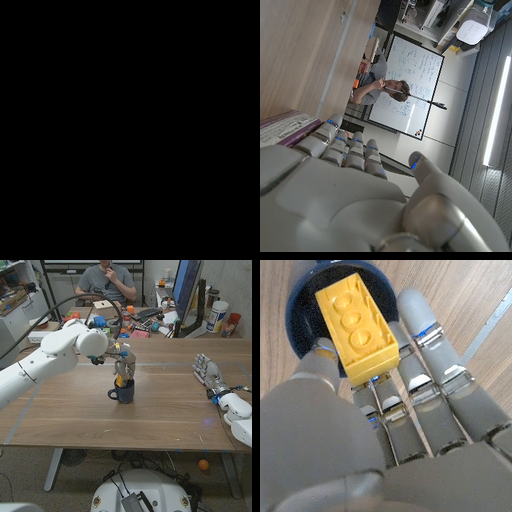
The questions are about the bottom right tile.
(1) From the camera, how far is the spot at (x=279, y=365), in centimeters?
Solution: I'd say 27.0 cm.
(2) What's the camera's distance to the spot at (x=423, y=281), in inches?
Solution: 10.6 in.
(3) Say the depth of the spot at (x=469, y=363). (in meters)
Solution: 0.380 m from the camera.
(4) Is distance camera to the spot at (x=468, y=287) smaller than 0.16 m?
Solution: no
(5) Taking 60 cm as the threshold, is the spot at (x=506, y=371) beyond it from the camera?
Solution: no
